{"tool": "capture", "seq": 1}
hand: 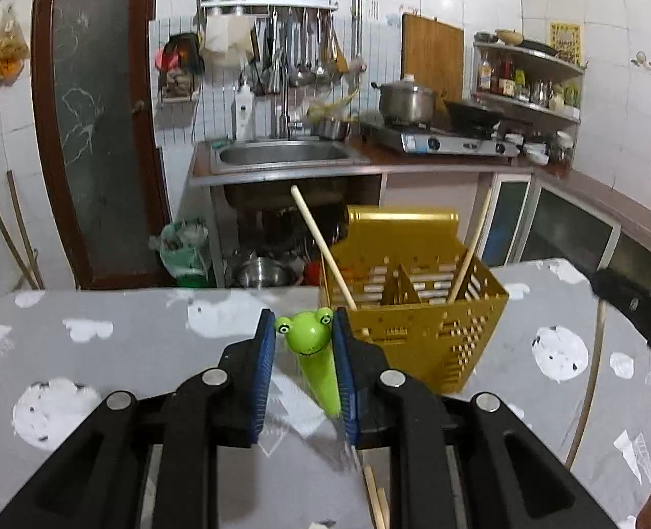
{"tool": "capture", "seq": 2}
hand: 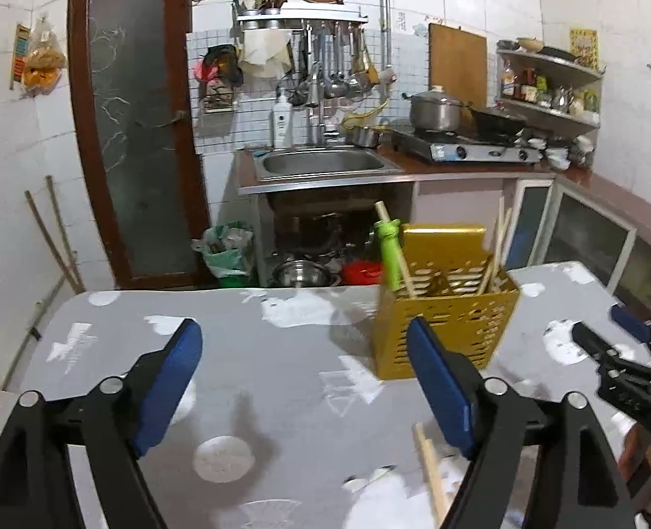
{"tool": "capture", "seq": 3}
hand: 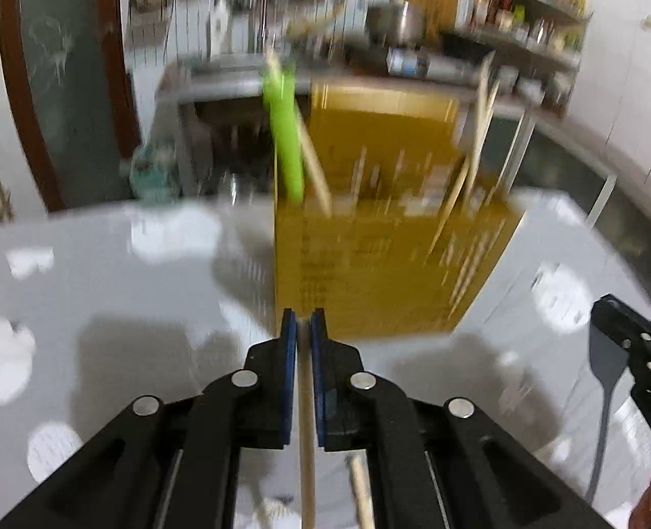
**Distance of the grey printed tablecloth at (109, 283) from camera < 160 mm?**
No.

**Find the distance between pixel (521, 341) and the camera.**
About 251 mm.

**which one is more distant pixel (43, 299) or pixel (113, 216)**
Pixel (113, 216) is farther.

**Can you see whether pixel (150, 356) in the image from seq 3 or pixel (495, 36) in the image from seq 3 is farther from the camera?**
Pixel (495, 36) in the image from seq 3 sits farther back.

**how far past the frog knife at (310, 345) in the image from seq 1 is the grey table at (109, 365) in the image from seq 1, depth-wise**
About 154 mm further away.

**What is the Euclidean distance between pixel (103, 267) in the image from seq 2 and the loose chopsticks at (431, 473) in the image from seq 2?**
roughly 1854 mm

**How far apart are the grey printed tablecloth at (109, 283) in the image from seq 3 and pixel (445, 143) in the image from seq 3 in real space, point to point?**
Straight line: 308 mm.

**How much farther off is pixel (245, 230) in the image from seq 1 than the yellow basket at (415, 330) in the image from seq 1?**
Looks like 1184 mm.

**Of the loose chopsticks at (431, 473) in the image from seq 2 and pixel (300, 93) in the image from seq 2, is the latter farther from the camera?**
Yes.

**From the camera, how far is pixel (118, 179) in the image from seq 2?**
Estimated at 1302 mm.

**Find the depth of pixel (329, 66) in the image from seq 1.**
The camera is 1202 mm from pixel (329, 66) in the image from seq 1.

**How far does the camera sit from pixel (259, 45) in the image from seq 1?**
1076 mm or so.

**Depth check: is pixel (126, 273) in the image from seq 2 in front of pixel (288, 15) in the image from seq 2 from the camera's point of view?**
No.

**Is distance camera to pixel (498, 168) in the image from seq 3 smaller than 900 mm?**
No.

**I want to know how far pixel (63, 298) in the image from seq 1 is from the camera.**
It's about 341 mm away.

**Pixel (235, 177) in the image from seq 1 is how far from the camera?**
Somewhere near 837 mm.

